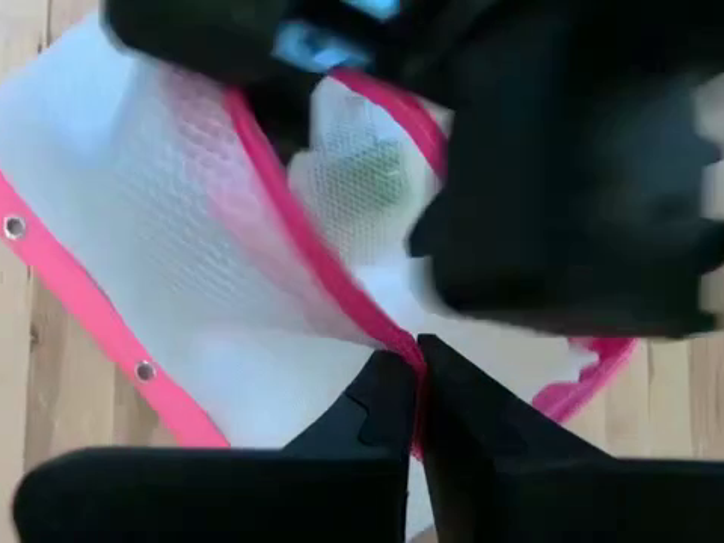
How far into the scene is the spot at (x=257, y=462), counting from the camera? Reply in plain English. It's 34 mm away.
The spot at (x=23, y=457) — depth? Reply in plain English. Maybe 260 mm.
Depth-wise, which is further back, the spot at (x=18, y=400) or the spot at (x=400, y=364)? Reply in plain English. The spot at (x=18, y=400) is more distant.
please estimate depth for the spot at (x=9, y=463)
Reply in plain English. Somewhere near 258 mm.
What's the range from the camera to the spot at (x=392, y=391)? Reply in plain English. I'd estimate 76 mm.
